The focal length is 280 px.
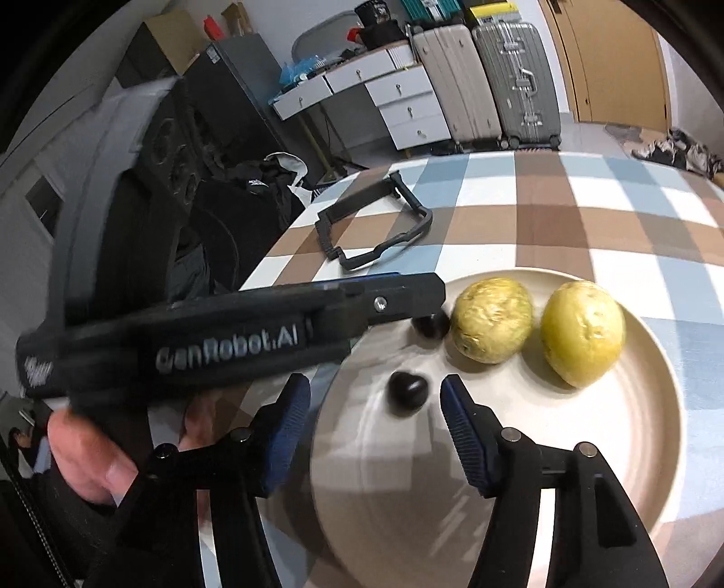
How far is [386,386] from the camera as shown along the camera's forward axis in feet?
0.565

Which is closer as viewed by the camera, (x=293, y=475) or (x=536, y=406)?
(x=536, y=406)

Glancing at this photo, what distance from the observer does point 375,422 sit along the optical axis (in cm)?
16.2

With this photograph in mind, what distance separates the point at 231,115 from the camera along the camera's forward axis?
1500mm

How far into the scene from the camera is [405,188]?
30.2cm

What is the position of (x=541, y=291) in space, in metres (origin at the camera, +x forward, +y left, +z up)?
(0.154, -0.106, 0.014)

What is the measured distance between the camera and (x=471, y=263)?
222 mm

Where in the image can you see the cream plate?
[633,475]

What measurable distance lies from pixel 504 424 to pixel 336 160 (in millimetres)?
2350

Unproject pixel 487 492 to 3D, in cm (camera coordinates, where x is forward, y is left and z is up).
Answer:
(6.4, -3.3, -5.3)

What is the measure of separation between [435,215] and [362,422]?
0.738 ft

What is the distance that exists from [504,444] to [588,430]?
0.280 ft

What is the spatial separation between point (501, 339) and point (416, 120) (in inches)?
67.60

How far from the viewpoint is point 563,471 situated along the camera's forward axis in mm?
61

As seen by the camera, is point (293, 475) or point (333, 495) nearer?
point (333, 495)

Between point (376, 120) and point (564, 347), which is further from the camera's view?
point (376, 120)

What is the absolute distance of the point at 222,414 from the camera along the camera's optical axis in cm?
22.9

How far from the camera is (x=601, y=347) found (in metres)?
0.099
